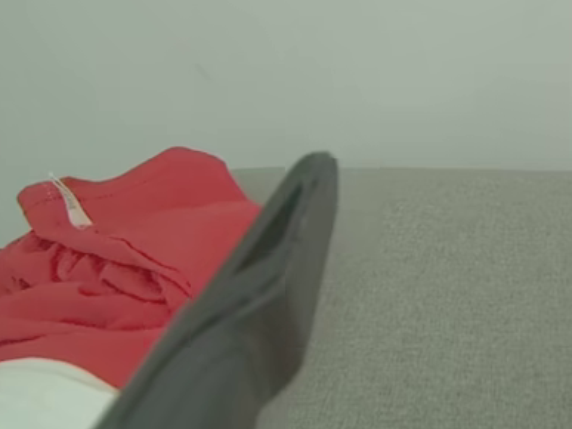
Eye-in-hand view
- I want to know how far the spot at <353, 209> is from the camera.
- approximately 45.9 cm
- How far into the scene is the spot at <454, 71>, counting from the camera?
- approximately 61.3 cm
- Find the depth of the spot at <83, 228>.
- approximately 40.9 cm
- The spot at <510, 154> vs the spot at <215, 204>, which is nearer the lens?
- the spot at <215, 204>
